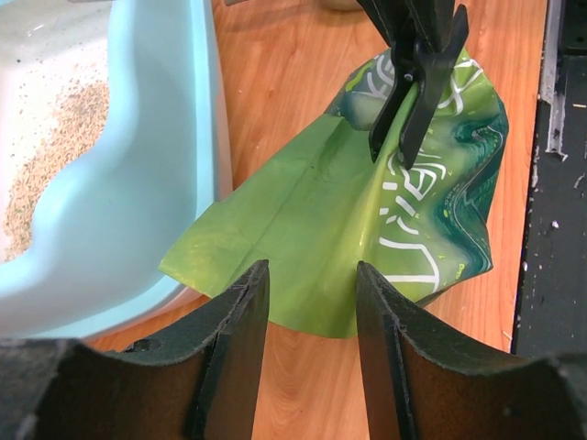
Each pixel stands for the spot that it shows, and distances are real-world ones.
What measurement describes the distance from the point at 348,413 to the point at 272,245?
0.639 feet

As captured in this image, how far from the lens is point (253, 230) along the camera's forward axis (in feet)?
0.675

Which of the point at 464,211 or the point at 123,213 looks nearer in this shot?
the point at 464,211

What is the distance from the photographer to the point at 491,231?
12.90 inches

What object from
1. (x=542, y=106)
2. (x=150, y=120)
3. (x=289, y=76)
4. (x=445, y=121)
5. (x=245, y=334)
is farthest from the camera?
(x=289, y=76)

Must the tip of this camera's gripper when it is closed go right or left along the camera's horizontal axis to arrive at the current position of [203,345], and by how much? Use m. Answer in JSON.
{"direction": "left", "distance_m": 0.023}

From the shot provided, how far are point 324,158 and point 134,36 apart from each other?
0.172m

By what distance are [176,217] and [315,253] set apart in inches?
5.21

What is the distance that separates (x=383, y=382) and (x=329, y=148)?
6.04 inches

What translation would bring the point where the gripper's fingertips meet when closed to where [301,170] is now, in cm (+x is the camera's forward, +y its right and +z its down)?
(6.4, -0.3, -4.6)

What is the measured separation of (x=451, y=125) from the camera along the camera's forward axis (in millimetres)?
213

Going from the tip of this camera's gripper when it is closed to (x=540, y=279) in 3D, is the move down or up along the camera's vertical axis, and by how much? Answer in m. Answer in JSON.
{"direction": "down", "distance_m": 0.028}

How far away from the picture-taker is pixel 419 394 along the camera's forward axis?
0.196 feet

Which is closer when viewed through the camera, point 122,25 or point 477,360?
point 477,360

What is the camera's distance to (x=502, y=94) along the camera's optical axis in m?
0.361

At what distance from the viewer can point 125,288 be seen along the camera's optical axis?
270 mm

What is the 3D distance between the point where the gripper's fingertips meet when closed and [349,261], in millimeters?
21

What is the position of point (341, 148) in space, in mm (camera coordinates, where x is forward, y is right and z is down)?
(221, 27, -40)

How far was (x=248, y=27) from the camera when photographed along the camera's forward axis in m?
0.467

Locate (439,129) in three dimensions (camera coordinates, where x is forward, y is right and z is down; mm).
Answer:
(210, 79, -49)

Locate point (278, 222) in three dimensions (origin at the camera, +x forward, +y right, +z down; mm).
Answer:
(202, -7, 1)

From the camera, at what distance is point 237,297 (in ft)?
0.346

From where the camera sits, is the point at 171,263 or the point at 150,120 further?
the point at 150,120

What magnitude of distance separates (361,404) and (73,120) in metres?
0.448

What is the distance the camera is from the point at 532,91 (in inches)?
13.96

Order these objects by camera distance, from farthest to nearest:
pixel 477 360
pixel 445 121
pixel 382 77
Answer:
pixel 382 77, pixel 445 121, pixel 477 360

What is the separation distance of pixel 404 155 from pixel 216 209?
0.343 feet
